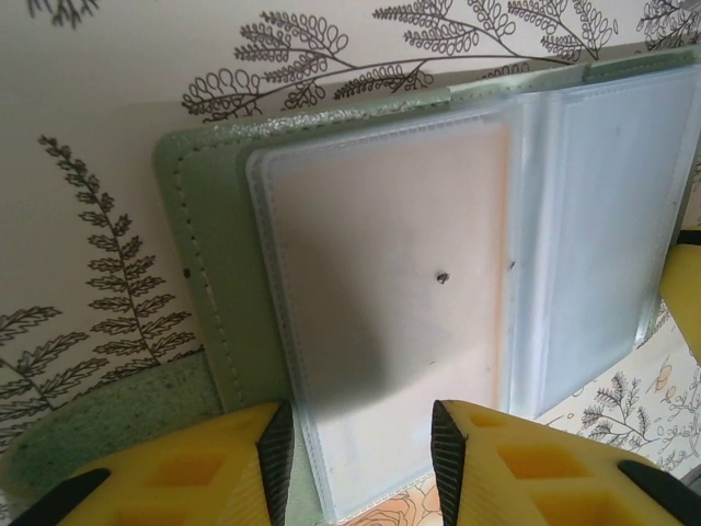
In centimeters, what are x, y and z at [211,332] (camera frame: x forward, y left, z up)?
(8.3, 2.8, -1.3)

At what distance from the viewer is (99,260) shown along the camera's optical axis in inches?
2.75

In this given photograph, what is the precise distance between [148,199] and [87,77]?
0.064ft

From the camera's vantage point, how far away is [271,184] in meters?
0.078

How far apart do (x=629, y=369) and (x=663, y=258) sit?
54 millimetres

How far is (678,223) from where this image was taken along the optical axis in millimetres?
151

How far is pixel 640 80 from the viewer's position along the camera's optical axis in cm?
11.6

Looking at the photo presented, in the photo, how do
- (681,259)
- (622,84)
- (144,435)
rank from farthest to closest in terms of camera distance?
(681,259) > (622,84) > (144,435)

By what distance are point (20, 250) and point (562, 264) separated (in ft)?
0.410

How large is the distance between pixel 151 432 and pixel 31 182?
2.01 inches

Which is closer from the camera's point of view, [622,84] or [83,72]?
[83,72]

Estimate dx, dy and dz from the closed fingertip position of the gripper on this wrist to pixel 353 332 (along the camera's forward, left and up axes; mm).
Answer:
(2, 2, 19)

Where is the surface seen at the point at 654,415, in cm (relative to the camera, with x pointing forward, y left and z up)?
(20.9, -14.9, -7.5)

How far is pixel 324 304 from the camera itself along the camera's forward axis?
0.295ft

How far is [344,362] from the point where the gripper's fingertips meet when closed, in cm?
1.3

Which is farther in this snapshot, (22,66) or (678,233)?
(678,233)

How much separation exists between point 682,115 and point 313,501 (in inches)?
6.18

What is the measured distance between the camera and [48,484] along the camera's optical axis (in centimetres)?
7.8

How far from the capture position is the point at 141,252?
0.073 metres

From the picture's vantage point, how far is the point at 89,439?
0.258ft

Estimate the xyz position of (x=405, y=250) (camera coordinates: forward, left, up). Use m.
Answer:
(0.094, -0.011, 0.003)

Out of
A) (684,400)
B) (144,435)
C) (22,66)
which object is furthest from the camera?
(684,400)

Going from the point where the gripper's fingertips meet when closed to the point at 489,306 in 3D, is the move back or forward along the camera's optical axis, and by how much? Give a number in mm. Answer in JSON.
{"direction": "forward", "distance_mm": 20}

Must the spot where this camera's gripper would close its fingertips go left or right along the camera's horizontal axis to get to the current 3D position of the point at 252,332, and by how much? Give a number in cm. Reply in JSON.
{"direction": "left", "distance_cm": 2.2}

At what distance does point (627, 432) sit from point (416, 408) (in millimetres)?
146

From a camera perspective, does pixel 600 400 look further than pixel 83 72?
Yes

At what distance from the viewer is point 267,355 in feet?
0.294
